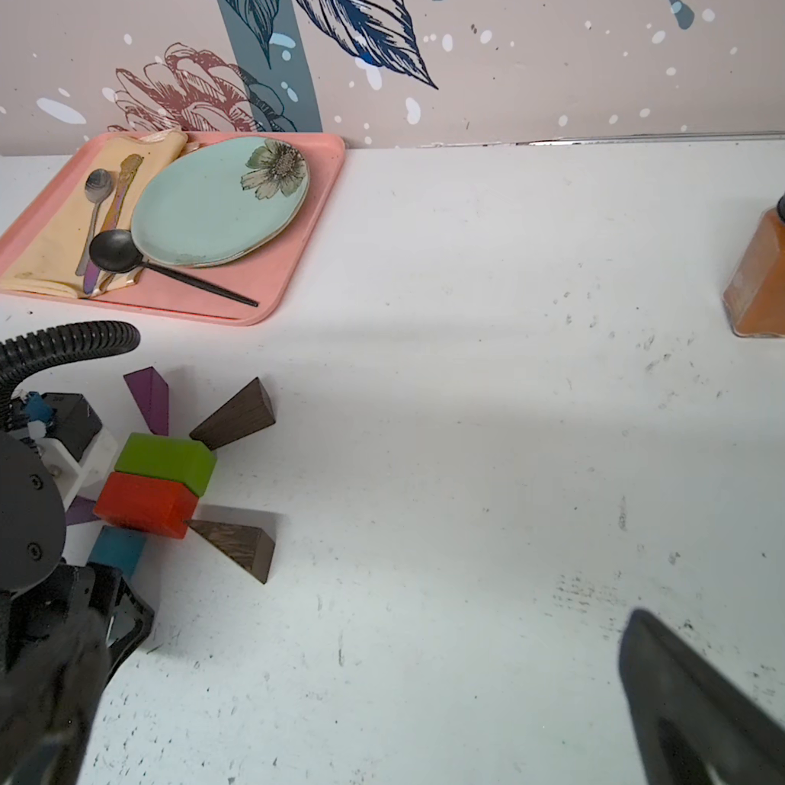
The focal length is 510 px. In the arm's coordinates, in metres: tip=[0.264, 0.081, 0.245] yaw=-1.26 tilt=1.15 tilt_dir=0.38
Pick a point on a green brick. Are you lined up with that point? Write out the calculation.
Green brick: pixel (166, 458)
Where the gripper would land if lowered vertically: (433, 739)
Error right in the picture ~ -0.178 m
Error up in the picture ~ 0.153 m
Picture right, in the arm's axes = (cos(yaw), sin(yaw)) = (cos(-1.26), sin(-1.26)) = (0.306, -0.952)
Picture up, in the arm's axes = (-sin(yaw), cos(yaw)) = (0.952, 0.306)
Move = error right * picture right + error up * picture up = -0.178 * (0.306, -0.952) + 0.153 * (0.952, 0.306) = (0.091, 0.216) m
New position = tip + move = (0.264, 0.081) + (0.091, 0.216) = (0.355, 0.297) m
Length of the move = sqrt(0.091**2 + 0.216**2) = 0.234 m
Lined up (within 0.02 m)? 0.234 >= 0.02, so no
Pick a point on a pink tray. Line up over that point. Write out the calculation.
Pink tray: pixel (257, 274)
Where the gripper would land if lowered vertically: (433, 739)
Error right in the picture ~ -0.142 m
Error up in the picture ~ 0.344 m
Picture right, in the arm's axes = (cos(yaw), sin(yaw)) = (cos(-1.26), sin(-1.26)) = (0.306, -0.952)
Picture up, in the arm's axes = (-sin(yaw), cos(yaw)) = (0.952, 0.306)
Move = error right * picture right + error up * picture up = -0.142 * (0.306, -0.952) + 0.344 * (0.952, 0.306) = (0.284, 0.240) m
New position = tip + move = (0.264, 0.081) + (0.284, 0.240) = (0.548, 0.321) m
Length of the move = sqrt(0.284**2 + 0.240**2) = 0.372 m
Lined up before moving (within 0.02 m)? 0.372 >= 0.02, so no
